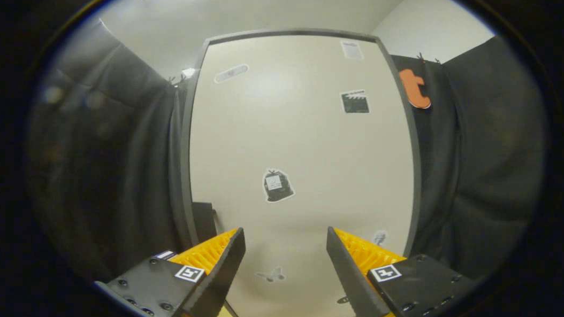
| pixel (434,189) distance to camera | 588 millimeters. |
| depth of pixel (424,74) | 589 millimeters. |
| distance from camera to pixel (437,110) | 575 millimeters. |
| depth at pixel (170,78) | 944 millimeters. |
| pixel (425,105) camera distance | 598 millimeters. |
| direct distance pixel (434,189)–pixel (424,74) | 697 millimeters. |
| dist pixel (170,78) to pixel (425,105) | 1575 millimeters. |
